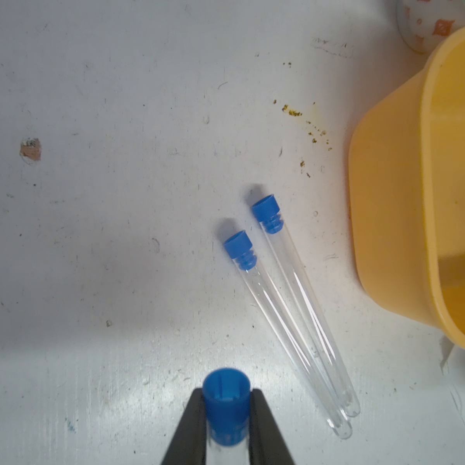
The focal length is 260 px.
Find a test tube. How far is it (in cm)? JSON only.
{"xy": [266, 209], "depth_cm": 16.3}
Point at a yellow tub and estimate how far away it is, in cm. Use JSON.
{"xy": [457, 149], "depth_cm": 22.0}
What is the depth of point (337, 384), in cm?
19.2
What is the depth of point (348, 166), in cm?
19.5
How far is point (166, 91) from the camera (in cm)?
15.6
